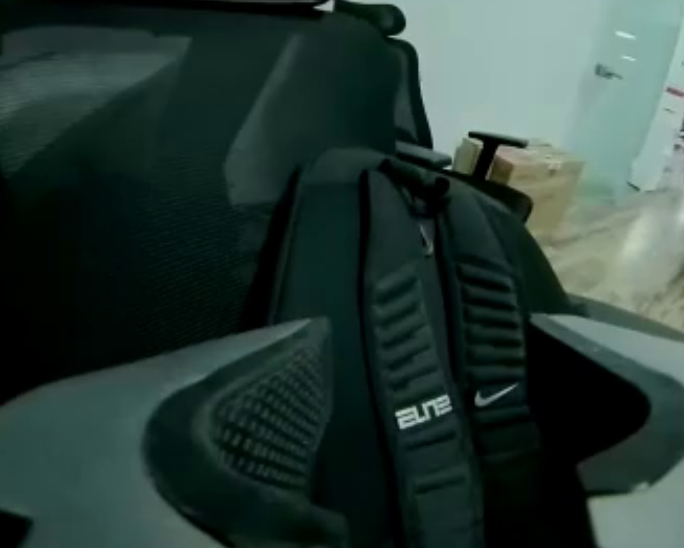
How far off is the surface at (314, 86) from whoever took this picture?
36.8 centimetres
How far off is the surface at (291, 222) from whoever took this picture?
29.2 centimetres
How far off is the surface at (465, 360) from whoever took this picture?
29.7 centimetres
